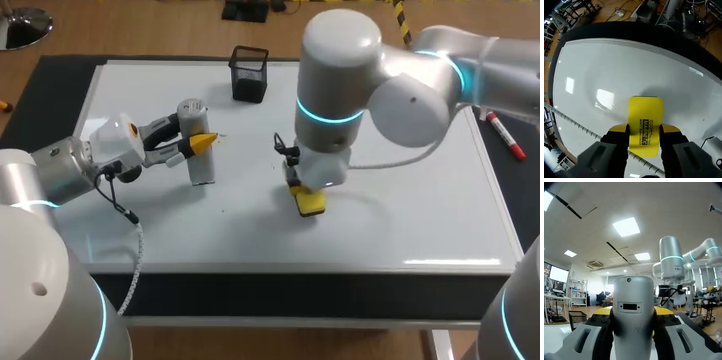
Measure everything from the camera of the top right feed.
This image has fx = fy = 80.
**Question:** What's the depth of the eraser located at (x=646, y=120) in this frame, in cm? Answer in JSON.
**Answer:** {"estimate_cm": 10.1}

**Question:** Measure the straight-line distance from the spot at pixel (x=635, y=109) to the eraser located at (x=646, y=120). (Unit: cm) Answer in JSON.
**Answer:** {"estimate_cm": 2.1}

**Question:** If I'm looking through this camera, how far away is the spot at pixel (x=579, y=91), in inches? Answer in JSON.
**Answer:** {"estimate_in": 6.9}

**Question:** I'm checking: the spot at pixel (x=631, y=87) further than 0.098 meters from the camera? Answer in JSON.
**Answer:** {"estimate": true}

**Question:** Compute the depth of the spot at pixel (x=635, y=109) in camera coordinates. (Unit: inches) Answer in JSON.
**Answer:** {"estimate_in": 4.1}

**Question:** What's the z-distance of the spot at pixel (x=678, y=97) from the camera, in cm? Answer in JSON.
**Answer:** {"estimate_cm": 14.1}

